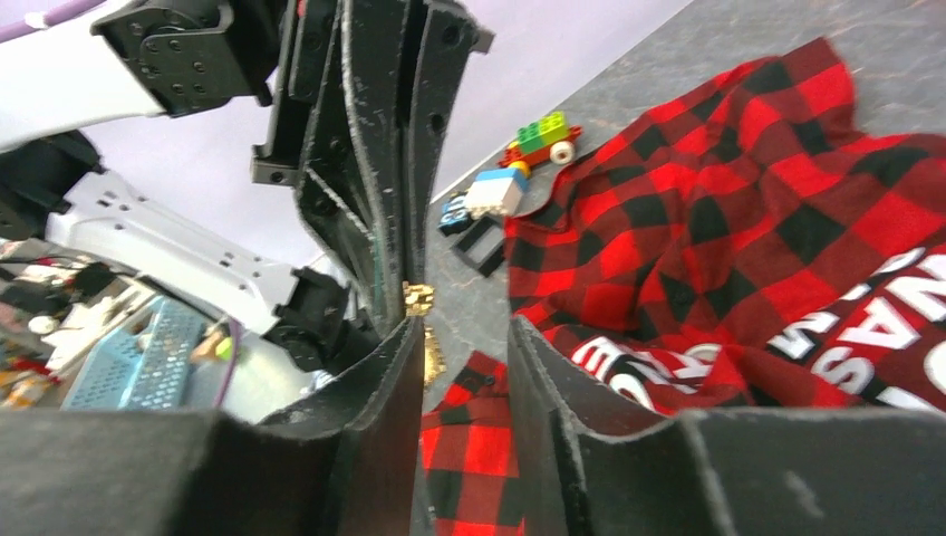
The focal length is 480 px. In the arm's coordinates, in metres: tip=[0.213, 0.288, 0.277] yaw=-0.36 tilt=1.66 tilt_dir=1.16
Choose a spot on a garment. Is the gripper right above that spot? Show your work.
Garment: at (727, 256)
Going straight down, the gripper lands at: (663, 528)
Offset right in the image ≈ 0.105 m
Offset up in the image ≈ 0.198 m
Image right, in the arm's axes = (cos(yaw), sin(yaw)) = (cos(-0.36), sin(-0.36)) = (0.936, -0.352)
Image up, in the arm's axes = (-sin(yaw), cos(yaw)) = (0.352, 0.936)
Move = offset right × image right + offset up × image up = 0.105 × (0.936, -0.352) + 0.198 × (0.352, 0.936) = (0.168, 0.148) m
Target = tip + move = (0.213, 0.288) + (0.168, 0.148) = (0.381, 0.436) m
Distance to move = √(0.168² + 0.148²) = 0.224 m
Lined up (within 0.02 m)? 0.224 ≥ 0.02, so no
